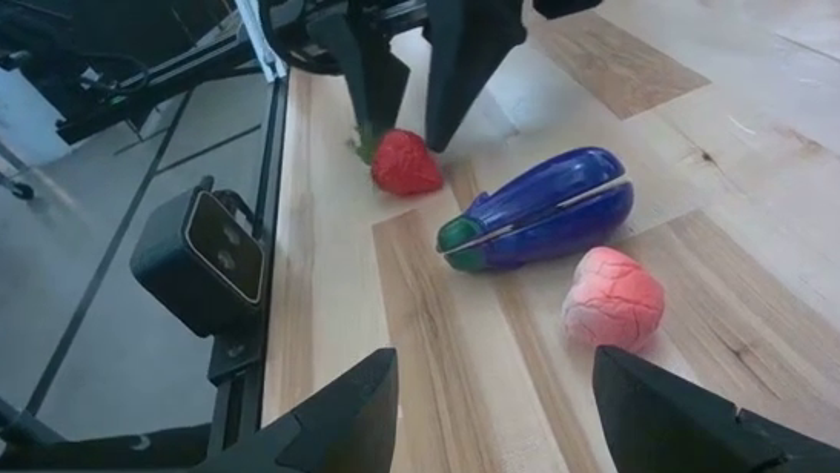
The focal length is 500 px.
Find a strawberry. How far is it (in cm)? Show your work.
Location: (406, 174)
Edges: (406, 131), (406, 195)
Apparent size = 195 - 131 = 64 px
Actual size: about 3.1 cm
Depth = focal length * actual size / apparent size = 500 * 3.1 / 64 = 24.2 cm
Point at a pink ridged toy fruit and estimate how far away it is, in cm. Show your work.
Location: (613, 301)
Edges: (571, 286), (661, 318)
Apparent size = sqrt((661 - 571)^2 + (318 - 286)^2) = 96 px
Actual size: about 2.6 cm
Depth = focal length * actual size / apparent size = 500 * 2.6 / 96 = 13.5 cm
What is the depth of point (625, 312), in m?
0.139
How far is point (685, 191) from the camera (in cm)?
19.1
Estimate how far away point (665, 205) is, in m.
0.189
